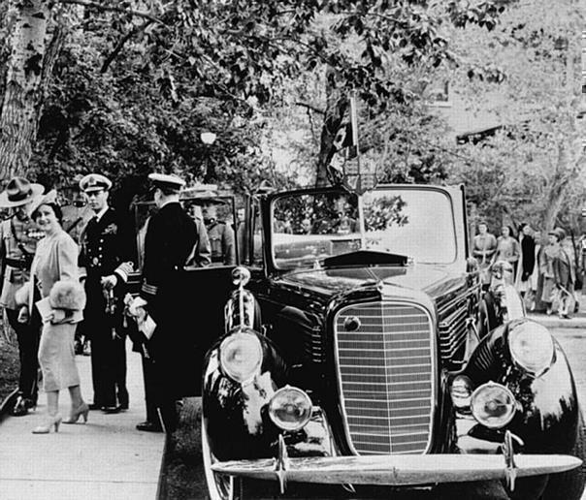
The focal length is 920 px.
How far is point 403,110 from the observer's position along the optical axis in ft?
63.6

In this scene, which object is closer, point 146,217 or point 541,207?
point 146,217

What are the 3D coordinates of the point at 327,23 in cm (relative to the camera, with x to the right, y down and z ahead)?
(69, -454, 1852)

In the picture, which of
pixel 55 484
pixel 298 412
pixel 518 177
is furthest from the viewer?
pixel 518 177

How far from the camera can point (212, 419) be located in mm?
4930

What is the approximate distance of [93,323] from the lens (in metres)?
7.71

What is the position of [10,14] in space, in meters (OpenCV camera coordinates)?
(-2.94, -2.46, 9.62)

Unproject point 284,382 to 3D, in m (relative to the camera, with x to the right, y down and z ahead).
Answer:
(-0.05, 0.74, 5.20)

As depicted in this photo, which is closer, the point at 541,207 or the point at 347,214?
the point at 347,214

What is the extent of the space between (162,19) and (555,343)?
6.03 m

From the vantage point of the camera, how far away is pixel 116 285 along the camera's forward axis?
751 cm

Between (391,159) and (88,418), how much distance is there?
15158 millimetres

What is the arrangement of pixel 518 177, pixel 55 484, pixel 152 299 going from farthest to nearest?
pixel 518 177, pixel 152 299, pixel 55 484

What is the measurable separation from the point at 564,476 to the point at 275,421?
1637 millimetres

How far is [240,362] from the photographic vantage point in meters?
5.00

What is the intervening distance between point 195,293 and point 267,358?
2.04 m

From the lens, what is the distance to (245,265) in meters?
6.97

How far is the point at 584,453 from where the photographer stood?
17.5 ft

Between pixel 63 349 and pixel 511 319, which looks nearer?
pixel 511 319

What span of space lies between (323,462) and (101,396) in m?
3.90

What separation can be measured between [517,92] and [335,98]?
14.3 ft

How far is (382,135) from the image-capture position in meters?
21.1

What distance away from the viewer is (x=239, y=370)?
4977 millimetres
